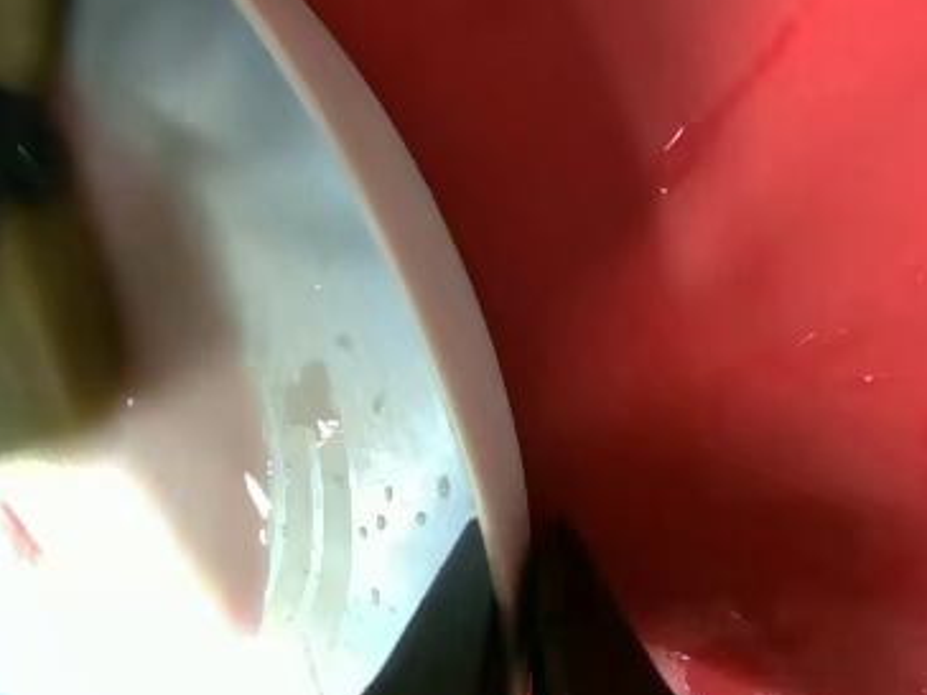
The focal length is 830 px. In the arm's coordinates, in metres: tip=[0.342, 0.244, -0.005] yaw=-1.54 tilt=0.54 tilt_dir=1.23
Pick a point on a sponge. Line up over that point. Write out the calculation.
Sponge: at (39, 327)
Going straight down, the gripper lands at: (518, 555)
Gap right in the picture ~ -0.069 m
Gap up in the picture ~ 0.019 m
Picture right, in the arm's axes = (cos(yaw), sin(yaw)) = (cos(-1.54), sin(-1.54)) = (0.031, -1.000)
Picture up, in the arm's axes = (-sin(yaw), cos(yaw)) = (1.000, 0.031)
Move = gap right * picture right + gap up * picture up = -0.069 * (0.031, -1.000) + 0.019 * (1.000, 0.031) = (0.017, 0.070) m
Target = tip + move = (0.342, 0.244) + (0.017, 0.070) = (0.359, 0.314) m
Length of the move = sqrt(0.017**2 + 0.070**2) = 0.072 m
Lined up before moving (within 0.02 m)? 0.072 >= 0.02, so no
